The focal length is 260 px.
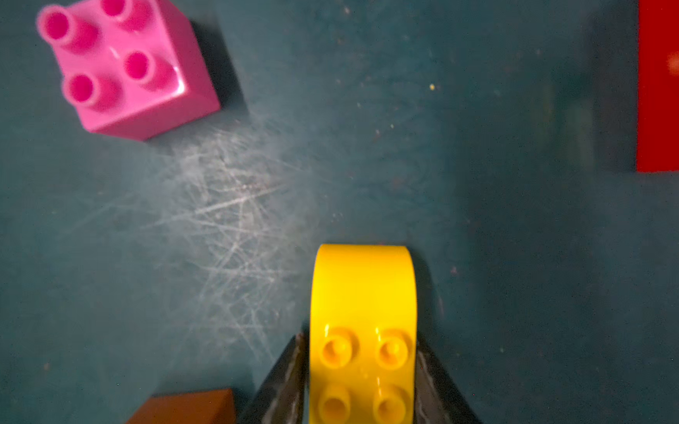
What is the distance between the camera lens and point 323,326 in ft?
0.261

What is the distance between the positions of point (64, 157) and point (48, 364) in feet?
0.240

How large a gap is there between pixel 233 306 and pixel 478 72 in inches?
4.67

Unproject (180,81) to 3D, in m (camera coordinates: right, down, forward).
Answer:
(-0.046, -0.035, 0.075)

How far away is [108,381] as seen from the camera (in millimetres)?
105

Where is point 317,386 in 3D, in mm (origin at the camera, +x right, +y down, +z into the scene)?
(-6, 48, 79)

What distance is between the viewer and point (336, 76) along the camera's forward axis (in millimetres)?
91

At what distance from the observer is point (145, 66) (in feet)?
0.249

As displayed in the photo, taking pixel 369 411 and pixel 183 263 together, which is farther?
pixel 183 263

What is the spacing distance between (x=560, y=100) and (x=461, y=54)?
1.52 inches

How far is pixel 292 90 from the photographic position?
0.092 meters

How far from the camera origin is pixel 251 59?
91 mm

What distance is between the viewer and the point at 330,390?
7.7cm

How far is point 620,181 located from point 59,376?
21.8 centimetres

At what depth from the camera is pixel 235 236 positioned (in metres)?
0.097

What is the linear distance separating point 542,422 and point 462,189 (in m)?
0.089

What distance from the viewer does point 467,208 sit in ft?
0.305

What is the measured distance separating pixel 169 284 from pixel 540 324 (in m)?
0.138

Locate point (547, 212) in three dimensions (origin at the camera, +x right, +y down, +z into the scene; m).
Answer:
(0.075, 0.000, 0.092)
